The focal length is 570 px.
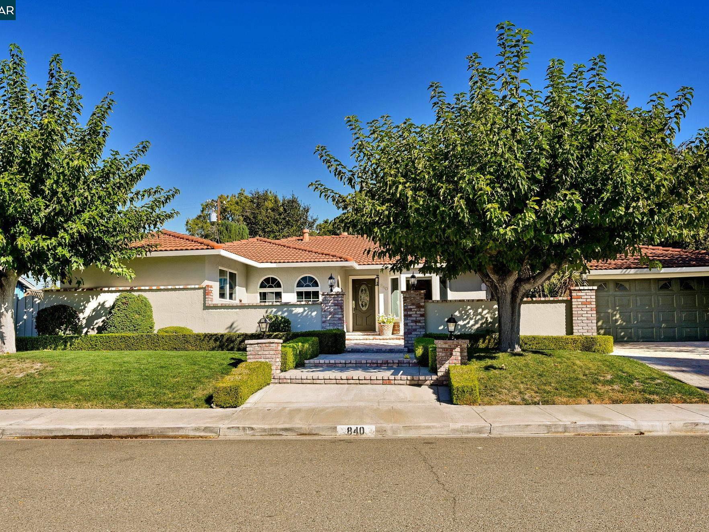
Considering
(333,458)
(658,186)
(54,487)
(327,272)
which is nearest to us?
(54,487)

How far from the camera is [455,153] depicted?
1098 cm

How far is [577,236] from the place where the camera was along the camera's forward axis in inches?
446

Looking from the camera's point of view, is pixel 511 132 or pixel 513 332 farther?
pixel 513 332

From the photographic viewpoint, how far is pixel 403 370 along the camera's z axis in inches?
495

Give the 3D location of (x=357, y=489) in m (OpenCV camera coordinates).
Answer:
(0.03, 2.15, 5.50)

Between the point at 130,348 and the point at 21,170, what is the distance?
5706 millimetres

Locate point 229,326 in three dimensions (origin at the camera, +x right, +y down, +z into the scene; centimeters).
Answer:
(-393, 188, 1789)

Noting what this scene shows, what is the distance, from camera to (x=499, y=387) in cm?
1049

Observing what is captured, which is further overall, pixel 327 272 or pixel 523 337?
pixel 327 272

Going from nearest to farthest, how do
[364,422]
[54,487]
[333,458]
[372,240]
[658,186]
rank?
[54,487]
[333,458]
[364,422]
[658,186]
[372,240]

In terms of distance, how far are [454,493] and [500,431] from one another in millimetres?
3164

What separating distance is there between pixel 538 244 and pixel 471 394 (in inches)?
127

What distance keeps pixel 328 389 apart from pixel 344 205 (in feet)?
12.4

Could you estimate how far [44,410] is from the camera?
9.96 meters

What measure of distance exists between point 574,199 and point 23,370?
38.4ft

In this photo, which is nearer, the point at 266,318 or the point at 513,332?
the point at 513,332

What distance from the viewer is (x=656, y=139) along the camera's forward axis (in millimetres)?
10955

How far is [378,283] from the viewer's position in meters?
22.2

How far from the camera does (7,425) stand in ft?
28.5

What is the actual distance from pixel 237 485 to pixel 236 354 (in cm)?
876

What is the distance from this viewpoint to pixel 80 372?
39.2 feet

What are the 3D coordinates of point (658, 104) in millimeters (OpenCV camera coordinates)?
(5910, -3136, 11184)
